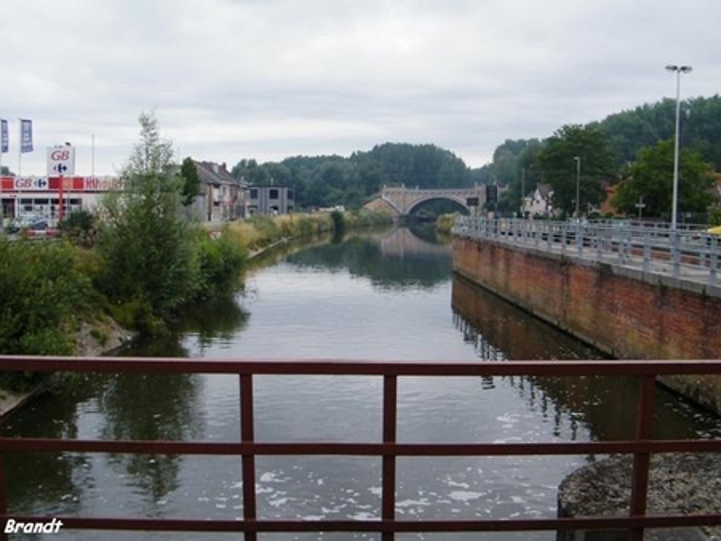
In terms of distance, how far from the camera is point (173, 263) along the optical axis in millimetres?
27921

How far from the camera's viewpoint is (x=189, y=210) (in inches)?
1227

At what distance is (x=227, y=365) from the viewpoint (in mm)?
3845

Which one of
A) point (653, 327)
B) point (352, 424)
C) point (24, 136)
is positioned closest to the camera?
point (352, 424)

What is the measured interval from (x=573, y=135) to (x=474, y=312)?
49133mm

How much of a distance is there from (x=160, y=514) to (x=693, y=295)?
12.0m

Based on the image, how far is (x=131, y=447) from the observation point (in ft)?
13.6

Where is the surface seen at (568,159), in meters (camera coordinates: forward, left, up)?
(77.32, -19.00, 10.16)

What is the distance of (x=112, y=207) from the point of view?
2816 centimetres

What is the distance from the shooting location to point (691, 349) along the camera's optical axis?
1754 cm

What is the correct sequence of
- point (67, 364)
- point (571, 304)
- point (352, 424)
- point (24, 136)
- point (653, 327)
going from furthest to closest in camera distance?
point (24, 136), point (571, 304), point (653, 327), point (352, 424), point (67, 364)

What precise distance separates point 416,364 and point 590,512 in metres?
3.20

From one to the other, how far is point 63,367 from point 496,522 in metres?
2.14

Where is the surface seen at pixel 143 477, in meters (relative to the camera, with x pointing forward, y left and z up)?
(12.29, 3.11, -2.96)

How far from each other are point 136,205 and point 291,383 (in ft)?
41.2

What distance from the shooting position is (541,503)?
1091cm

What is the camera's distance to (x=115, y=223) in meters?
27.9

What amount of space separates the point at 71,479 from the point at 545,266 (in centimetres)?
2180

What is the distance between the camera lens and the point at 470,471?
12245 mm

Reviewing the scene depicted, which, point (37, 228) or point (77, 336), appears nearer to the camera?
point (77, 336)

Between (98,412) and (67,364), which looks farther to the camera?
(98,412)

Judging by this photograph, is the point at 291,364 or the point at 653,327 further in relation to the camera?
the point at 653,327

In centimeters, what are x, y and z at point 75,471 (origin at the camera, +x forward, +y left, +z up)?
(1263, 417, -294)
